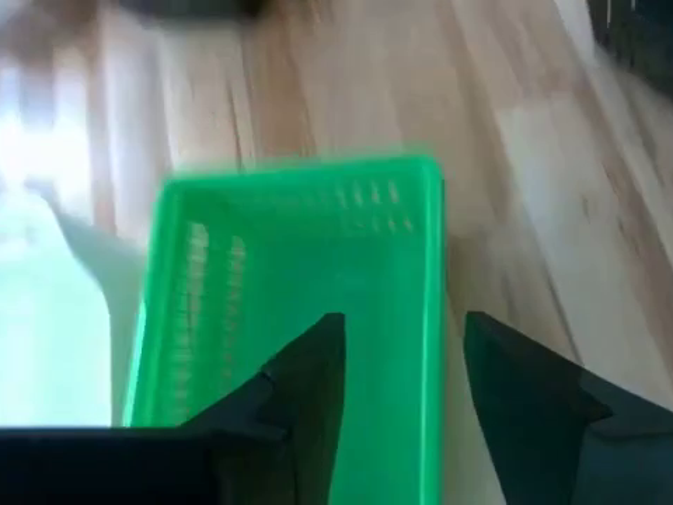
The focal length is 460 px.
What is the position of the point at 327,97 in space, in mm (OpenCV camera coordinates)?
(-5, -86, 253)

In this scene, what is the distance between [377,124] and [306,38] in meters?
0.077

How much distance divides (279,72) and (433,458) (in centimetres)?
22.5

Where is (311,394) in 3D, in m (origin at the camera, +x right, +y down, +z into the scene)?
(-0.004, 0.021, 0.068)

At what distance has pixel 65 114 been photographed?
334mm

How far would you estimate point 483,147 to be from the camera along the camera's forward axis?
0.213 meters

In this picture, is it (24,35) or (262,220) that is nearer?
(262,220)

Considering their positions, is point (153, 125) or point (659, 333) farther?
point (153, 125)

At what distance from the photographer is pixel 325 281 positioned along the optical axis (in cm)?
22.2

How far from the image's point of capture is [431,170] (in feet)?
0.487

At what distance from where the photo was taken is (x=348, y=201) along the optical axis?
0.601 feet

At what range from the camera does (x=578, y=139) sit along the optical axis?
7.75 inches

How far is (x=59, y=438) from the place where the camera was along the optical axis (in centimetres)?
3.6

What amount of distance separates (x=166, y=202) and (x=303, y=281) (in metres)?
0.073

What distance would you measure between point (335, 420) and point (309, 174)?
9.8 cm

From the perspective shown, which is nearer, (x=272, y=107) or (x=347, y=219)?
(x=347, y=219)

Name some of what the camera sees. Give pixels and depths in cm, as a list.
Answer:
- green basket (296,267): 23.0 cm

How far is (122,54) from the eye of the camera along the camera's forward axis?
1.071ft
